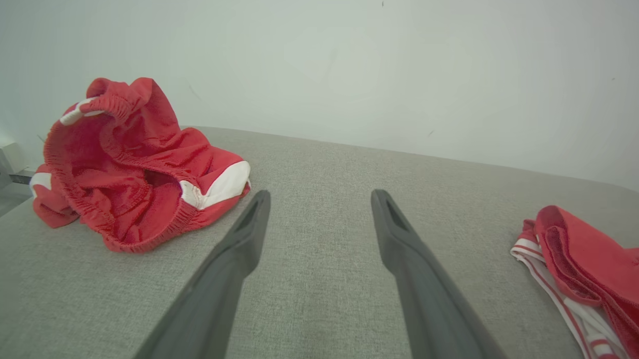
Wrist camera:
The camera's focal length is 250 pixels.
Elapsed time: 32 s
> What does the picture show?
A gripper's view of red and white cloth items on a grey surface in front of a pale wall.
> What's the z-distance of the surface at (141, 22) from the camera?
536 mm
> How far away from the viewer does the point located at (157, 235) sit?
200 mm
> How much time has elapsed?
32 seconds
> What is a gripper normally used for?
Grasping and holding things
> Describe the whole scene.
Two pieces of crumpled or folded red fabric with white parts lie on a grey surface, one on the left and one at the right edge. A plain pale wall stands behind them. Two dark gripper fingers reach in from the bottom, with nothing between them.
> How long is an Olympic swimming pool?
An Olympic swimming pool is 50 metres long.
